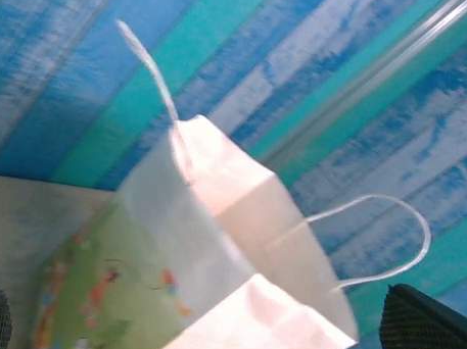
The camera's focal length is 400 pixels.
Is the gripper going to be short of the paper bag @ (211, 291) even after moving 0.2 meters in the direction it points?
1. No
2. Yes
1

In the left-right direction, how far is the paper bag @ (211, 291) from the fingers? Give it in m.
0.010 meters right

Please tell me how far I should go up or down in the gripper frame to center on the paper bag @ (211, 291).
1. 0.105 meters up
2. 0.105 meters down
2

